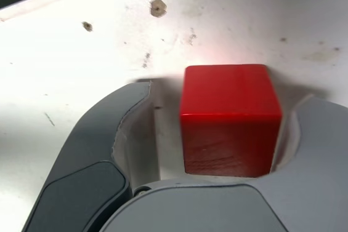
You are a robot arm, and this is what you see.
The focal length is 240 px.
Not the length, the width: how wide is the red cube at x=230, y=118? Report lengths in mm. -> roughly 37 mm
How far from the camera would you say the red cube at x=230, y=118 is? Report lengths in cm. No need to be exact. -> roughly 9 cm
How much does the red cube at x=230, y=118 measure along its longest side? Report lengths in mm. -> roughly 54 mm
